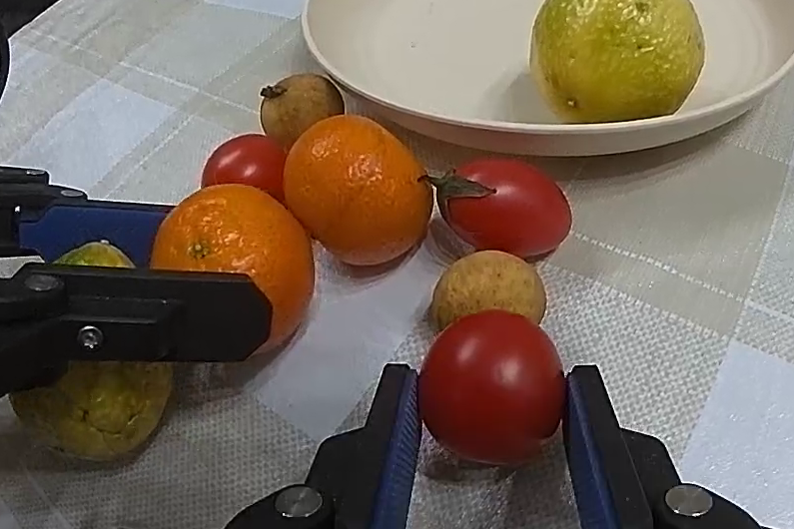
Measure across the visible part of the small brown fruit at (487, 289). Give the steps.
Physical span: about 2.6 cm
Edge pixels: (432, 293), (544, 285)
Span in the image = sqrt((544 - 432)^2 + (293 - 285)^2) = 112 px
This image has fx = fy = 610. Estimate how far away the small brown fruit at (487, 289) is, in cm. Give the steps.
Depth = focal length * physical span / span in the image = 610 * 2.6 / 112 = 14.2 cm
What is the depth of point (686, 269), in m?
0.16
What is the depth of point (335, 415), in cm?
14.2
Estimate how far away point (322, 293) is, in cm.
16.6
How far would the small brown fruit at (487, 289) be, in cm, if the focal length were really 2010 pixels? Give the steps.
Depth = focal length * physical span / span in the image = 2010 * 2.6 / 112 = 46.7 cm
